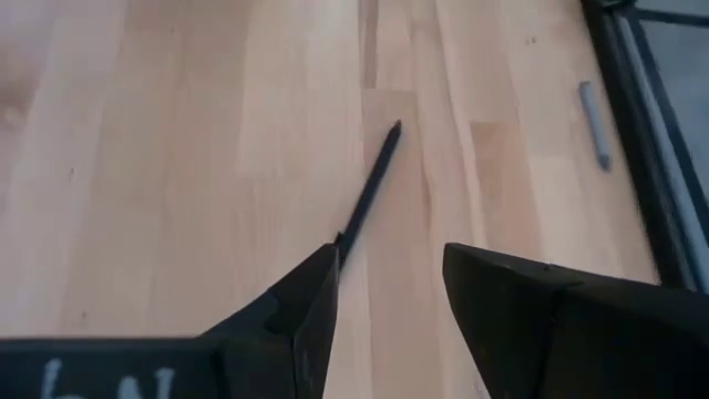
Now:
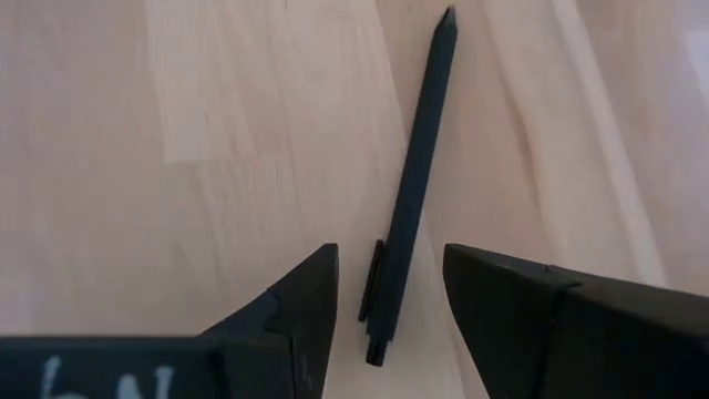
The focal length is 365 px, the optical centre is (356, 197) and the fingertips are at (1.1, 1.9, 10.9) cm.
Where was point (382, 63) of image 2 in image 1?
[359, 146]
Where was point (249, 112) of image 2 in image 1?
[285, 156]
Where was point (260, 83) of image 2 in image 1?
[294, 141]
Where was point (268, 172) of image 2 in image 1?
[289, 191]
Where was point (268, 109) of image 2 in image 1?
[295, 156]
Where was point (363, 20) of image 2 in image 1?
[353, 119]
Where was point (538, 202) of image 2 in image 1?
[429, 236]
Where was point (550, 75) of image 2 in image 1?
[449, 166]
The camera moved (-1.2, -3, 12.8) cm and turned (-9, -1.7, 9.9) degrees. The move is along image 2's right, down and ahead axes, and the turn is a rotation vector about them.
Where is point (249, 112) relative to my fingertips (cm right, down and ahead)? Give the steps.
Match in image 1: (285, 156)
Lens distortion: small
Without the rotation = (285, 156) rotated by (9, 1.7, -9.9) degrees = (283, 109)
Shift in x = 283 - 249 = 34 px
Pixels from centre = 283 - 356 = -73 px
Depth = (focal length × move right - pixels from centre × move ahead) / shift = (365 × (-1.2) - (-73) × 12.8) / 34 = (-438 - (-934.4)) / 34 = 496.4 / 34 = 14.6 cm
Right of the camera = (x - centre x) × depth / focal length = (249 - 356) × 14.6 / 365 = -4.3 cm
Down from the camera = (y - centre y) × depth / focal length = (112 - 197) × 14.6 / 365 = -3.4 cm
Offset = (right, down, depth) - fingertips = (-4.3, -3.4, 14.6) - (1.1, 1.9, 10.9) = (-5.4, -5.3, 3.7) cm
Between the fingers? no
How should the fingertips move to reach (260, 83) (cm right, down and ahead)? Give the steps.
Match in image 1: (294, 141)
Lens distortion: small
Without the rotation = (294, 141) rotated by (9, 1.7, -9.9) degrees = (289, 92)
Shift in x = 289 - 260 = 29 px
Pixels from centre = 289 - 356 = -67 px
Depth = (focal length × move right - pixels from centre × move ahead) / shift = (365 × (-1.2) - (-67) × 12.8) / 29 = (-438 - (-857.6)) / 29 = 419.6 / 29 = 14.5 cm
Right of the camera = (x - centre x) × depth / focal length = (260 - 356) × 14.5 / 365 = -3.8 cm
Down from the camera = (y - centre y) × depth / focal length = (83 - 197) × 14.5 / 365 = -4.5 cm
Offset = (right, down, depth) - fingertips = (-3.8, -4.5, 14.5) - (1.1, 1.9, 10.9) = (-4.9, -6.4, 3.6) cm
Between the fingers? no
